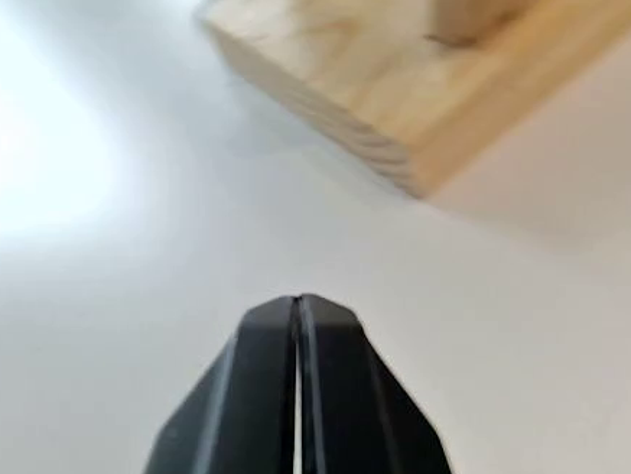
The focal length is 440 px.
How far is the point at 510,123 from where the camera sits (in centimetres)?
16.0

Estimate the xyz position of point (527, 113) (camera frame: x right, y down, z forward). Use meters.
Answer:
(0.072, -0.041, 0.162)

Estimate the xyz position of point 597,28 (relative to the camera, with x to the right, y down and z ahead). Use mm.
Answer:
(93, -68, 161)

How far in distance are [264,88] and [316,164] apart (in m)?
0.056

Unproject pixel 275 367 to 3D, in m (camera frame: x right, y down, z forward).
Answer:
(-0.006, 0.021, 0.068)

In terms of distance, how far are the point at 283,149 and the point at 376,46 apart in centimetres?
5.1

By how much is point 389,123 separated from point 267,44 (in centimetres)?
7.8

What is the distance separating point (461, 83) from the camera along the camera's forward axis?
150mm

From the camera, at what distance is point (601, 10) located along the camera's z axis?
0.523ft

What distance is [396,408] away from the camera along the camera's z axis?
0.210ft

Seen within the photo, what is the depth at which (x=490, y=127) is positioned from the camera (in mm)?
157

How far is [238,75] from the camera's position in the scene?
228 mm

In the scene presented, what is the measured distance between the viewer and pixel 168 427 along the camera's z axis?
0.061 m

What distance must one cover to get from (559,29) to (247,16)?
0.420 feet

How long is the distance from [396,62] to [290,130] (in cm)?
5.2

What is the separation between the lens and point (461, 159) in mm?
156

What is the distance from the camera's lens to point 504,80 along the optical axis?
0.151m
